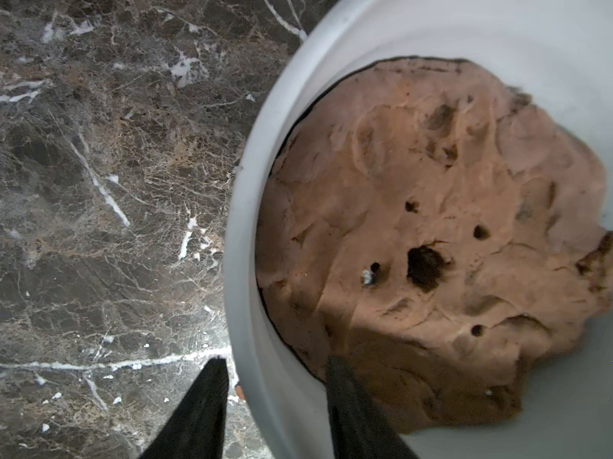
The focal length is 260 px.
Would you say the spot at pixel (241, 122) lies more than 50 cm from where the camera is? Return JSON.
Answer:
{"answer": false}
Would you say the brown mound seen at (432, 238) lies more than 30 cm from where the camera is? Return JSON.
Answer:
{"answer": false}
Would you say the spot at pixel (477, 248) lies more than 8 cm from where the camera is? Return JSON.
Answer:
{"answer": true}
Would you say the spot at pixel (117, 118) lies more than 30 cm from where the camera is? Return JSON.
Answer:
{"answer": false}
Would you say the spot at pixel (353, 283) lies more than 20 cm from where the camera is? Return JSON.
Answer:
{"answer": false}
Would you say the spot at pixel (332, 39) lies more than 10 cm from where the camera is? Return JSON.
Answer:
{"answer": false}
